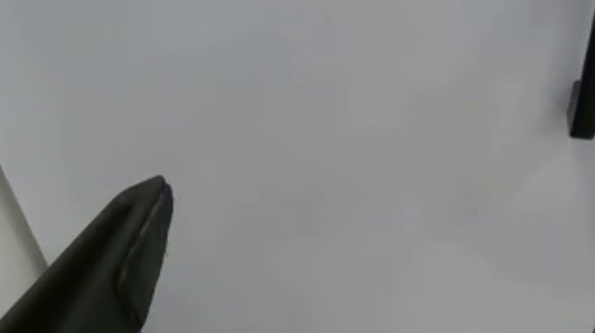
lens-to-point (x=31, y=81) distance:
36.1cm
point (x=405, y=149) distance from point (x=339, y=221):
6.7cm
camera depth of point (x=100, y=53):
33.7cm
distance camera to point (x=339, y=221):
36.2cm
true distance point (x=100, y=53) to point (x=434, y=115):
17.5cm
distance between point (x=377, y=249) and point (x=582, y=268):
12.1cm
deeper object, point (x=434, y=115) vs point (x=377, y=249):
point (x=377, y=249)
